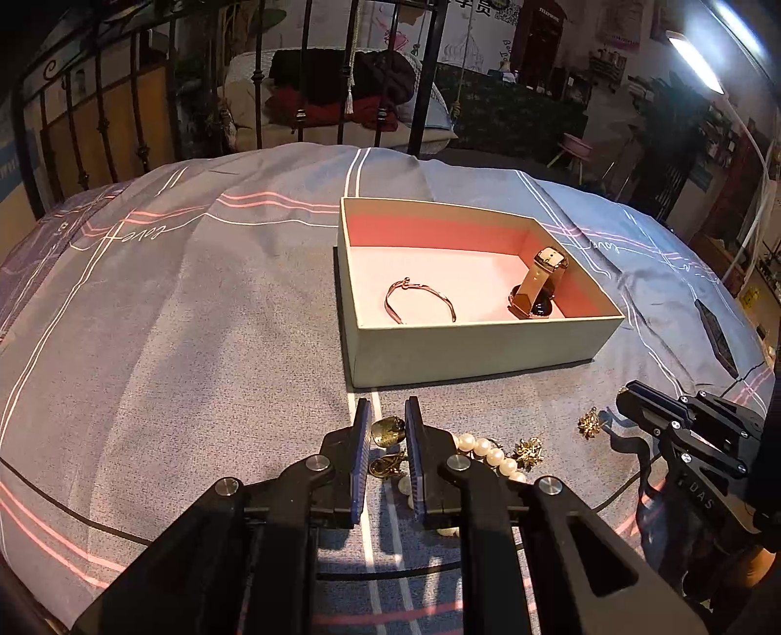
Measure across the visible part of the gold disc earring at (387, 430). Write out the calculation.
Actual size ≈ 1.4 cm
Edge pixels: (386, 416), (389, 447)
Size in the image = √((389 - 386)² + (447 - 416)²) = 31 px
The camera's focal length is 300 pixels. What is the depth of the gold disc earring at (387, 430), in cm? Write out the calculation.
Distance = focal length × actual size / size in the image = 300 × 1.4 / 31 = 13.5 cm
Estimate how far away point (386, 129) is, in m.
1.134
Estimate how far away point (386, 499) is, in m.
0.128
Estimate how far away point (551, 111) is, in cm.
199.7
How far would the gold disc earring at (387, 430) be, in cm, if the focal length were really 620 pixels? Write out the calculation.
Distance = focal length × actual size / size in the image = 620 × 1.4 / 31 = 28.0 cm
